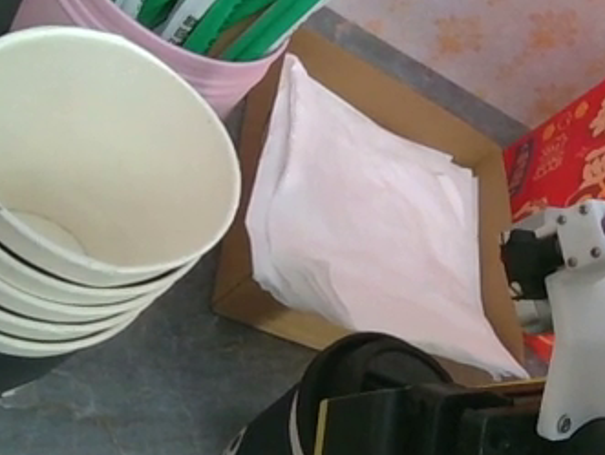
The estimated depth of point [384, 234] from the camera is 50 cm.
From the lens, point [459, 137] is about 59 cm away.
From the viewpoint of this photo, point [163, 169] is 28 cm away.
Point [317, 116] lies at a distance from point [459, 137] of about 16 cm.
